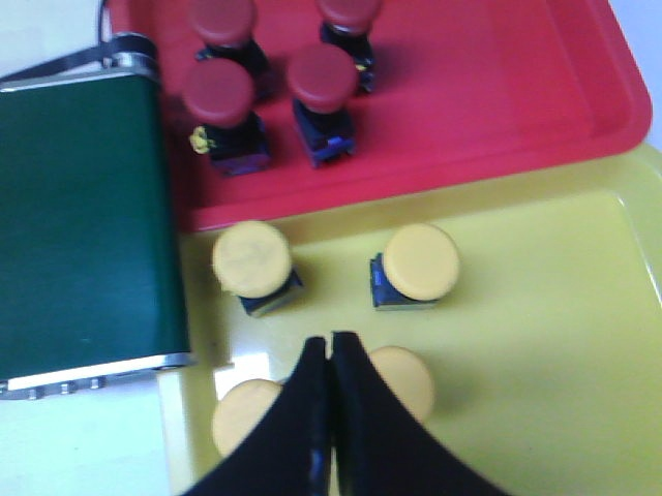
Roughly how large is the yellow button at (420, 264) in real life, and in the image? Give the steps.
Real size ~ 3.8 cm
Edge pixels: (420, 223), (420, 300)
Size in pixels = 300 - 223 = 77 px
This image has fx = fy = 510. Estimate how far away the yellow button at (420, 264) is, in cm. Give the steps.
Depth = focal length * real size / size in pixels = 510 * 3.8 / 77 = 25.2 cm
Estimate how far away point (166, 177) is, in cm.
26.9
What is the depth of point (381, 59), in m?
0.37
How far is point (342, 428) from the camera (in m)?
0.09
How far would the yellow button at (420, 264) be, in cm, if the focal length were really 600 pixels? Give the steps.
Depth = focal length * real size / size in pixels = 600 * 3.8 / 77 = 29.6 cm
